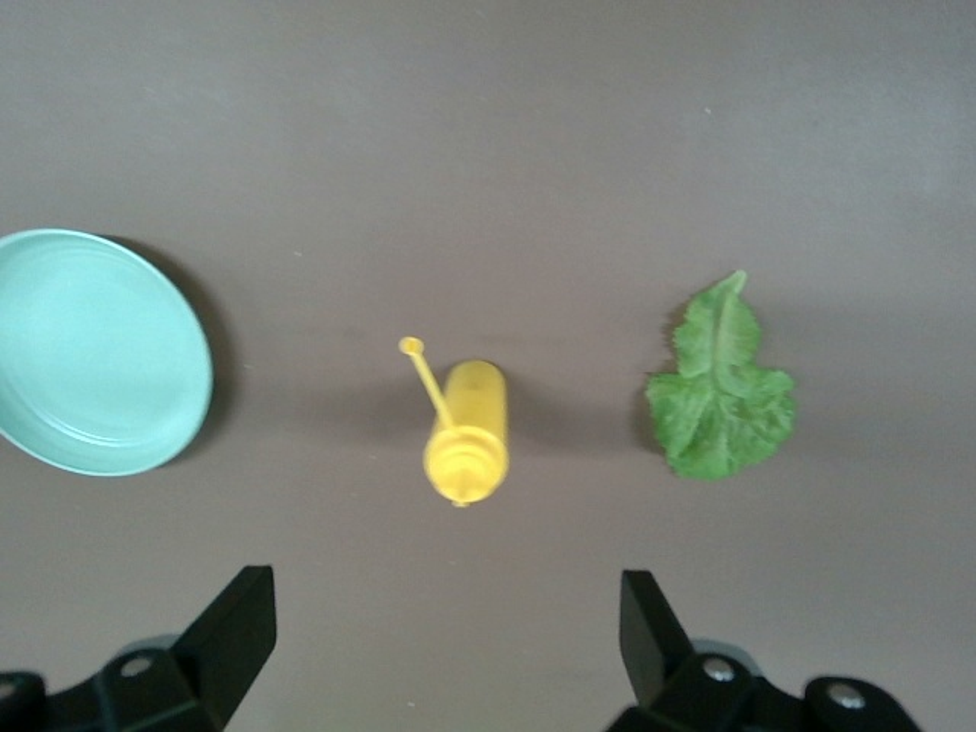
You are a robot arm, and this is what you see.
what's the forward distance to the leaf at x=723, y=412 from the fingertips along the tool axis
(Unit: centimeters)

30.8 centimeters or so.

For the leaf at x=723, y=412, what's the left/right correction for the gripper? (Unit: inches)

7.9 inches right or so.

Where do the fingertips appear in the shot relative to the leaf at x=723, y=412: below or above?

In the shot, the fingertips are below the leaf at x=723, y=412.

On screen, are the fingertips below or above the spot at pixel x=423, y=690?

The fingertips appear above the spot at pixel x=423, y=690 in the camera image.

